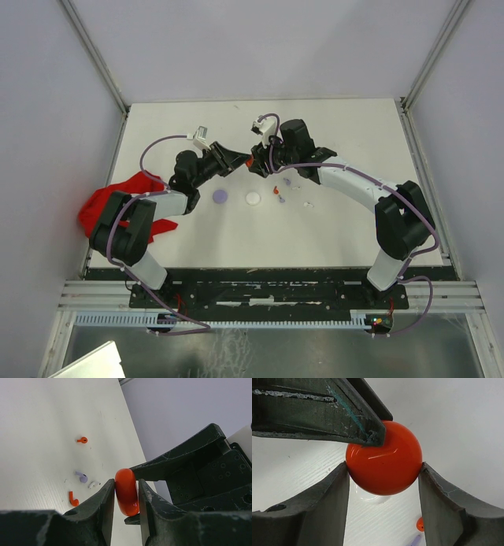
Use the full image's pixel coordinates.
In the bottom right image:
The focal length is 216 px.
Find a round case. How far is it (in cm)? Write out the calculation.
Pixel: (385, 455)
Endpoints: (355, 482), (416, 439)
Span in pixels = sqrt((416 - 355)**2 + (482 - 439)**2) = 75 px
Real span ~ 4.7 cm
Distance from the camera = focal length * real span / span in pixels = 216 * 4.7 / 75 = 13.5 cm
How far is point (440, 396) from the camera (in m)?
0.308
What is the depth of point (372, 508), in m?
0.295
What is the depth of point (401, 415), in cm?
31.2
